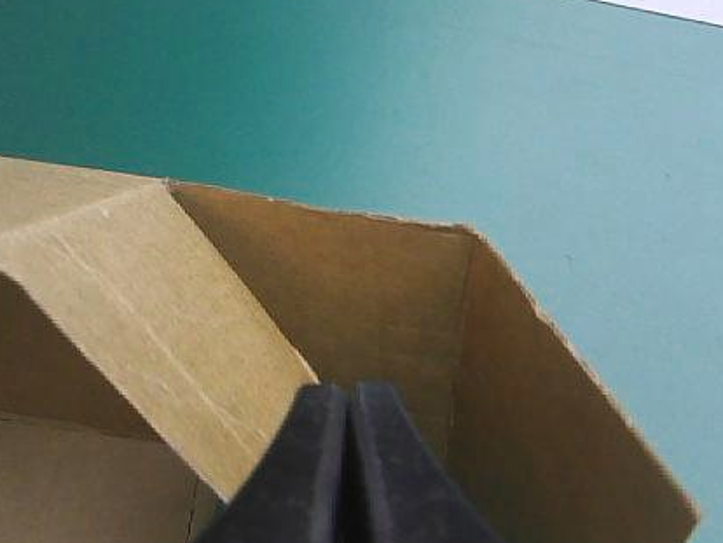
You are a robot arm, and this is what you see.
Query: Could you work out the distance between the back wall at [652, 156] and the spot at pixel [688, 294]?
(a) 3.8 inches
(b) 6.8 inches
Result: a
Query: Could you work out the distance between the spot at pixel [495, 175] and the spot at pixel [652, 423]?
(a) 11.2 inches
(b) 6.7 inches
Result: b
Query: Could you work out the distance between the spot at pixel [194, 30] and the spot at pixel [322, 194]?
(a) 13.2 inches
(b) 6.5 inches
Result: b
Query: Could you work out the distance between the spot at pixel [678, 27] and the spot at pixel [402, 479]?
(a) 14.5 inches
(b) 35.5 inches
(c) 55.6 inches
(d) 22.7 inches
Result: d
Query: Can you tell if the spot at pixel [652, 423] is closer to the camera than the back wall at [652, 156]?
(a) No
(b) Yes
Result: b
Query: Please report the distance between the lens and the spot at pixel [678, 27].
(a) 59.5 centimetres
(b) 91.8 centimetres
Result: a
